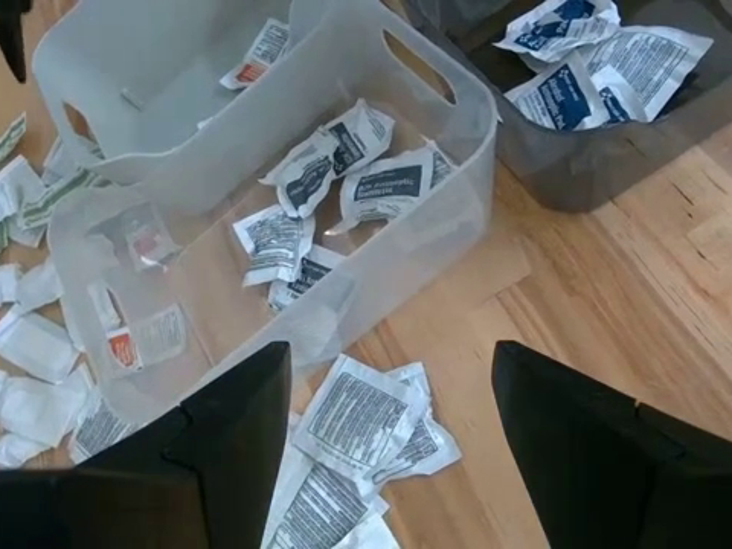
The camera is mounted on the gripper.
**How wide must the gripper open to fit around the longer white packet at <365, 410>?**
5.1 centimeters

**Length of the straight line joining the long white packet at <273, 235> and the dark bin at <575, 166>?**
15.6 centimeters

